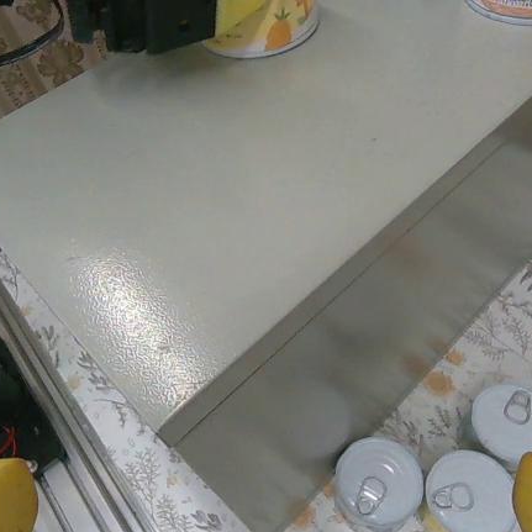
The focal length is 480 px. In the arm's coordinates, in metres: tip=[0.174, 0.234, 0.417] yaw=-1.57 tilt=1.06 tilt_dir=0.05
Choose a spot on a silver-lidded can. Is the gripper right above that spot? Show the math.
Silver-lidded can: at (379, 480)
Spot straight below the gripper: (293, 530)
Gap right in the picture ≈ 0.060 m
Gap up in the picture ≈ 0.085 m
Picture right, in the arm's axes = (cos(yaw), sin(yaw)) = (cos(-1.57), sin(-1.57)) = (0.001, -1.000)
Picture up, in the arm's axes = (-sin(yaw), cos(yaw)) = (1.000, 0.001)
Move = gap right × picture right + gap up × picture up = 0.060 × (0.001, -1.000) + 0.085 × (1.000, 0.001) = (0.085, -0.060) m
Goal = tip + move = (0.174, 0.234) + (0.085, -0.060) = (0.259, 0.174) m
Length of the move = √(0.085² + (-0.060)²) = 0.104 m
Lined up (within 0.02 m)? 0.104 ≥ 0.02, so no
